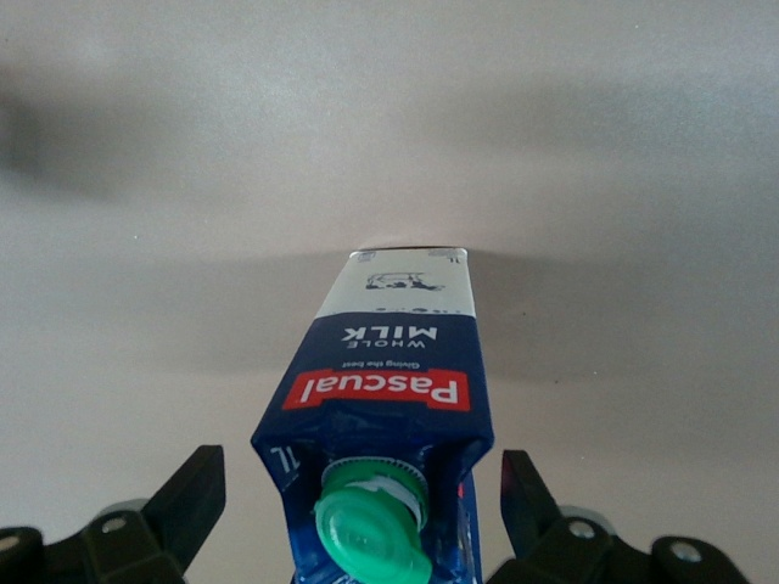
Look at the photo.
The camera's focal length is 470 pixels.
1. How far is the green cap at pixel 371,507 from where the picture was taken? Tell me briefly.
Somewhere near 119 millimetres.
2. How much left-right adjustment before the fingers are lined up with the green cap at pixel 371,507? Tell me briefly.
Maybe 5 millimetres to the right.
